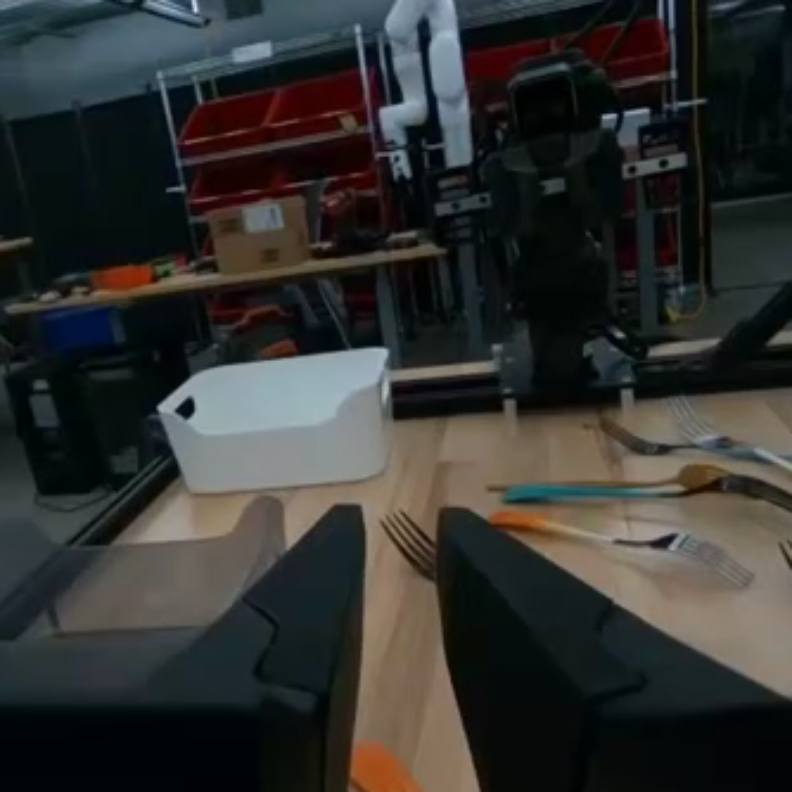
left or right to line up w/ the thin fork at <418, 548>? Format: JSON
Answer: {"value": "right"}
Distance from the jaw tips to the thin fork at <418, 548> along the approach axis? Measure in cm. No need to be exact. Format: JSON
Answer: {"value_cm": 36}
